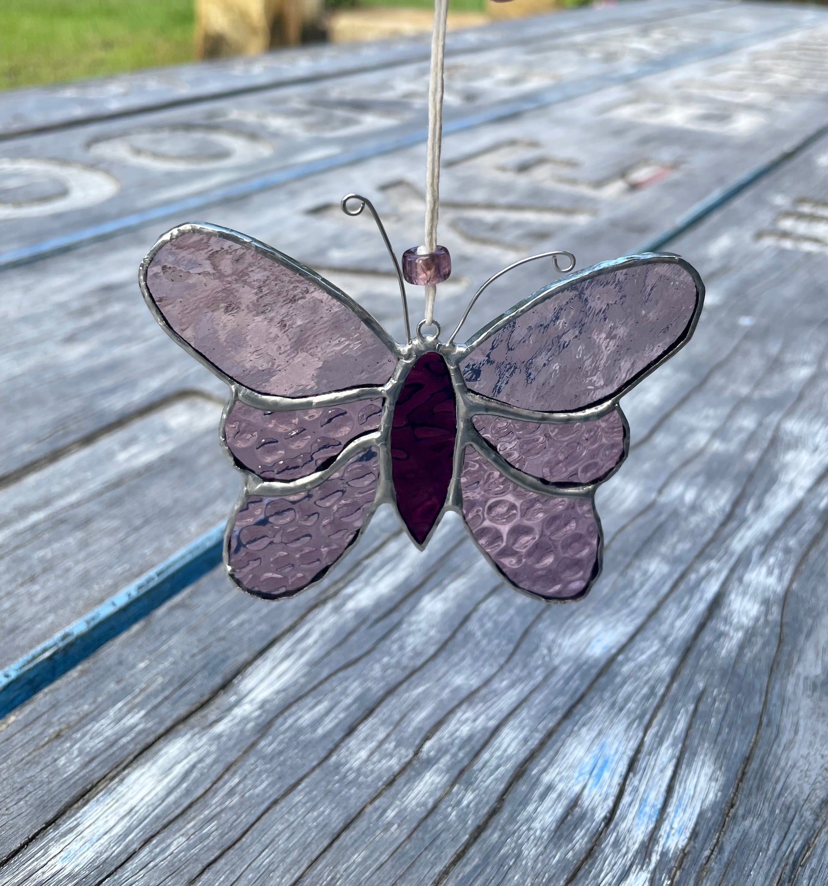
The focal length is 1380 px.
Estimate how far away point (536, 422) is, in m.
0.285
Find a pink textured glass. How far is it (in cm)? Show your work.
Position in the image: (263, 319)
Opposite edges: (151, 262), (385, 381)
Span in pixels = √((385 - 151)² + (381 - 262)²) = 263 px
Physical span ≈ 5.0 cm
Depth = focal length · physical span / span in pixels = 1380 · 5.0 / 263 = 26.2 cm
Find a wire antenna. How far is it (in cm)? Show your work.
Position in the image: (387, 245)
Opposite edges: (355, 194), (410, 341)
Span in pixels = √((410 - 355)² + (341 - 194)²) = 157 px
Physical span ≈ 2.9 cm
Depth = focal length · physical span / span in pixels = 1380 · 2.9 / 157 = 25.5 cm
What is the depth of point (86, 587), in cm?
33.4
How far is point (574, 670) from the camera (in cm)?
32.1
